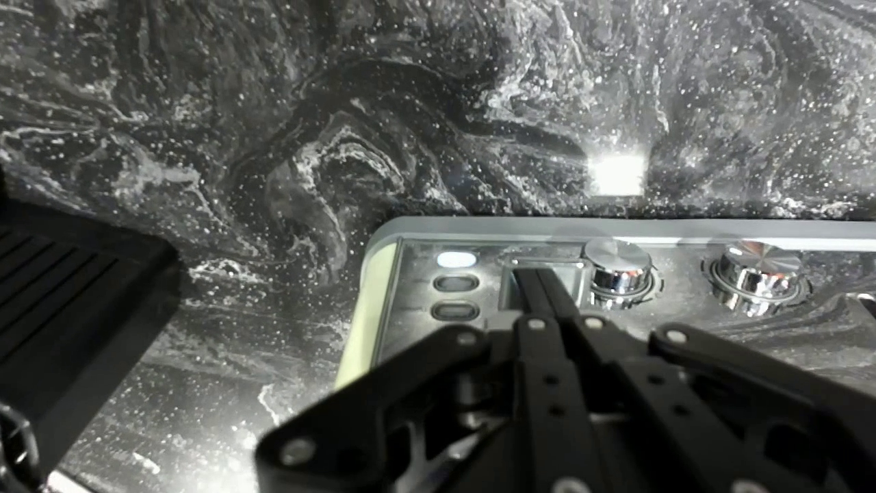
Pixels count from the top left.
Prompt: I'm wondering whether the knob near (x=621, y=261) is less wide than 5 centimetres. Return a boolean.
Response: True

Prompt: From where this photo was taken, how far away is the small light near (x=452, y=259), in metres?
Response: About 0.213 metres.

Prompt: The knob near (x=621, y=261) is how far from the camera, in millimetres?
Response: About 202 millimetres.

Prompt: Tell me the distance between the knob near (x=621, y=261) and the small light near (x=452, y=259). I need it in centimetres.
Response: About 6.9 centimetres.

